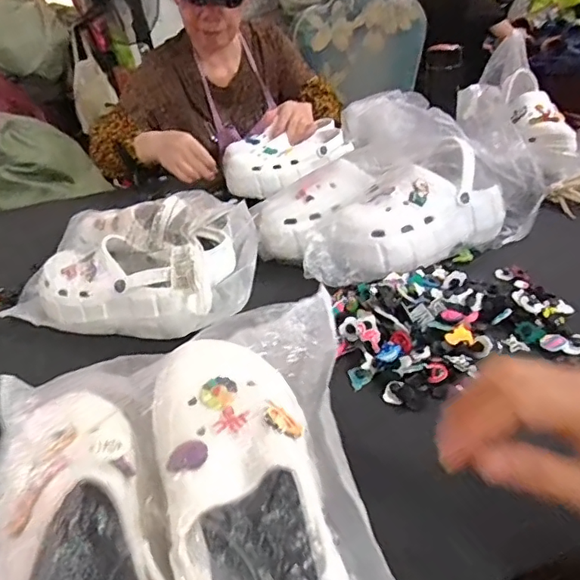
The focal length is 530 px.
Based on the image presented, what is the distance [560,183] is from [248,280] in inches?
20.59

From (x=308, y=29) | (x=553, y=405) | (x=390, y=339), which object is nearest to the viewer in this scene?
(x=553, y=405)

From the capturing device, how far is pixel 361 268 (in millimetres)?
682

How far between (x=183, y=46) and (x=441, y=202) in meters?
0.776

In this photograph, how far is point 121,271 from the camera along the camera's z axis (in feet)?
2.062

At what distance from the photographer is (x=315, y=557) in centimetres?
28.9

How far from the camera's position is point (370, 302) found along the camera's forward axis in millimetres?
606

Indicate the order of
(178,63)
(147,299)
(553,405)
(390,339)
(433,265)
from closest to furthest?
(553,405) < (390,339) < (147,299) < (433,265) < (178,63)

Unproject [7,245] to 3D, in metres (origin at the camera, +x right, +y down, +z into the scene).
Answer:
(-0.493, -0.077, 0.915)

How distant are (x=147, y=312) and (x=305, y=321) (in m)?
0.251

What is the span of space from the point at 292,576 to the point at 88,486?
12.6 cm

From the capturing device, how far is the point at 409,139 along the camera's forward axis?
81.1 cm

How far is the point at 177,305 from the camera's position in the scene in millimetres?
610

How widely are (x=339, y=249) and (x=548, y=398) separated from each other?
44.8 centimetres

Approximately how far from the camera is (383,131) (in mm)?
996

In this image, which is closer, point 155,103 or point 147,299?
point 147,299

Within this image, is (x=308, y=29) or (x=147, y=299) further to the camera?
(x=308, y=29)

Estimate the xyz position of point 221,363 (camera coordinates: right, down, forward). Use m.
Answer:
(-0.051, 0.055, 0.394)

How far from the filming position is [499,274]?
0.688 metres

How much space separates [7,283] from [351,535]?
2.219ft

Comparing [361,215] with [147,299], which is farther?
[361,215]

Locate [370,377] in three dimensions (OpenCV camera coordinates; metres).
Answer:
(0.081, 0.089, 0.537)

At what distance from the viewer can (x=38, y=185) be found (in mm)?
2051
